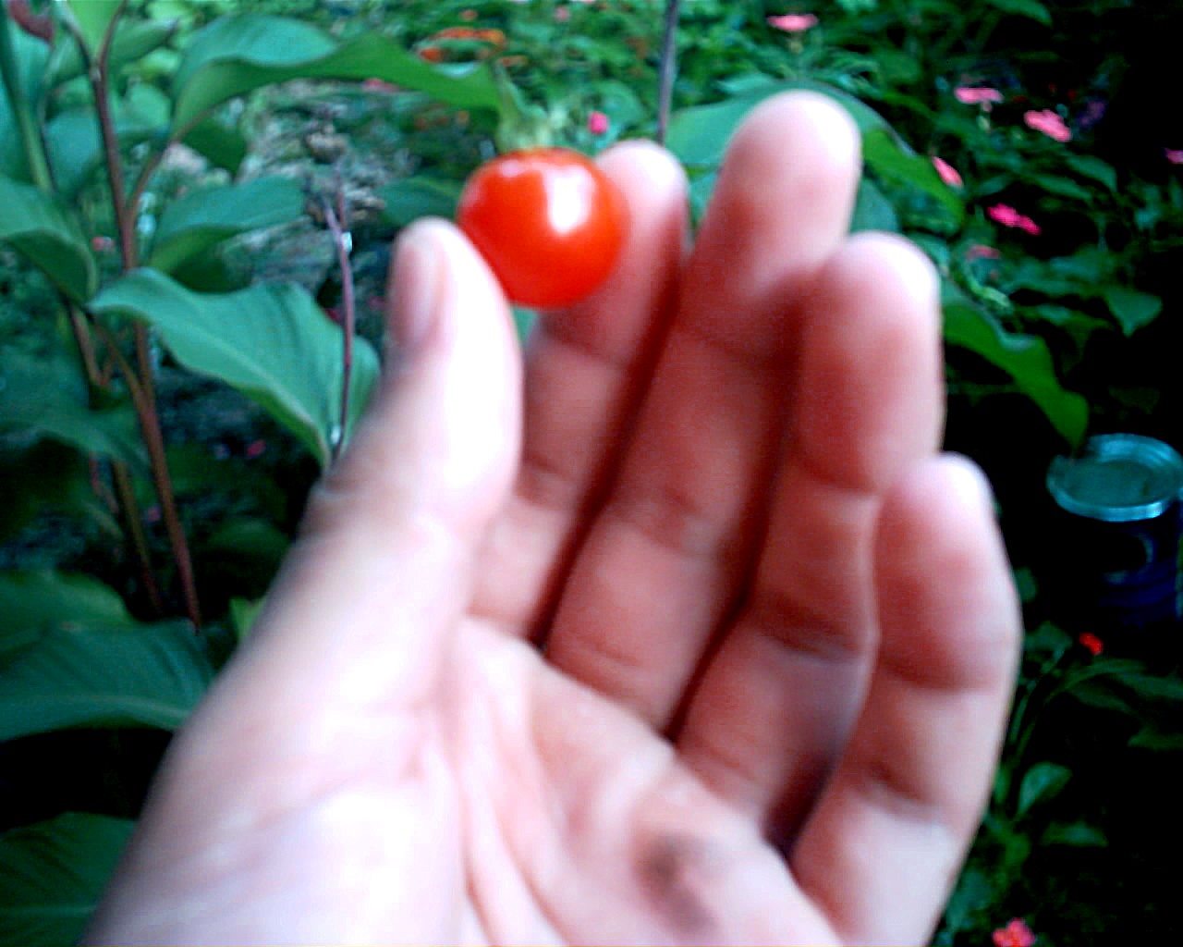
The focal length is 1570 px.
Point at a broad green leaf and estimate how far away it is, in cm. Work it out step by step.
Position in the image: (308, 55)
Opposite edges: (182, 60), (493, 72)
Size in the image = √((493 - 182)² + (72 - 60)²) = 311 px
Actual size ≈ 12.6 cm
Depth = focal length × actual size / size in the image = 1570 × 12.6 / 311 = 63.6 cm
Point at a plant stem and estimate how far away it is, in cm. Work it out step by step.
Position in the image: (140, 329)
Opposite edges: (113, 17), (198, 628)
Size in the image = √((198 - 113)² + (628 - 17)²) = 617 px
Actual size ≈ 27.8 cm
Depth = focal length × actual size / size in the image = 1570 × 27.8 / 617 = 70.7 cm
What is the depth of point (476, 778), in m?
0.560
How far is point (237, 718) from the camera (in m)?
0.477
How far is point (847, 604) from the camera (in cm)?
56.8
